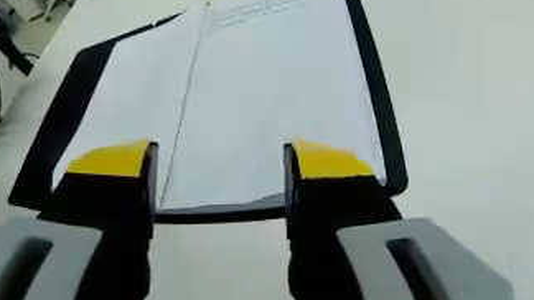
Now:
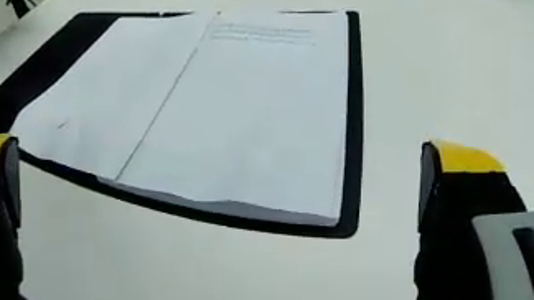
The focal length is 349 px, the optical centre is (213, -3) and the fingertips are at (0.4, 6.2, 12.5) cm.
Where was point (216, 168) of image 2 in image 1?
[248, 164]
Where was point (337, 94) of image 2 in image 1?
[345, 45]
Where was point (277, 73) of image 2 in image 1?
[282, 44]
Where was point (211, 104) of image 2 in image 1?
[228, 99]
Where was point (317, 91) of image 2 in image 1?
[326, 50]
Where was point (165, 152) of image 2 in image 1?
[197, 164]
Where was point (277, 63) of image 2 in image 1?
[279, 34]
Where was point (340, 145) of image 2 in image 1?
[365, 99]
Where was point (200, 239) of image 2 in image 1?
[257, 239]
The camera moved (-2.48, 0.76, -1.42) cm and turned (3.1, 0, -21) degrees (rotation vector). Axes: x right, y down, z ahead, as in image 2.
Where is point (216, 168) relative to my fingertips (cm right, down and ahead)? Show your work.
Match in image 1: (248, 164)
Lens distortion: too large to triangulate
Depth by eye ~ 26.5 cm
Right of the camera ~ 0.3 cm
Down from the camera ~ 14.3 cm
Offset = (right, down, depth) - fingertips = (0.3, 14.3, 26.5) - (0.4, 6.2, 12.5) = (-0.1, 8.1, 14.0) cm
Is that point where the fingertips would close? no
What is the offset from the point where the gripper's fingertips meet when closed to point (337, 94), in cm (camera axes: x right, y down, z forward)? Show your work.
Match in image 1: (345, 45)
Lens distortion: too large to triangulate
Depth by eye ~ 31.5 cm
Right of the camera ~ 12.1 cm
Down from the camera ~ 9.5 cm
Offset = (right, down, depth) - fingertips = (12.1, 9.5, 31.5) - (0.4, 6.2, 12.5) = (11.7, 3.3, 19.0) cm
Is that point where the fingertips would close? no
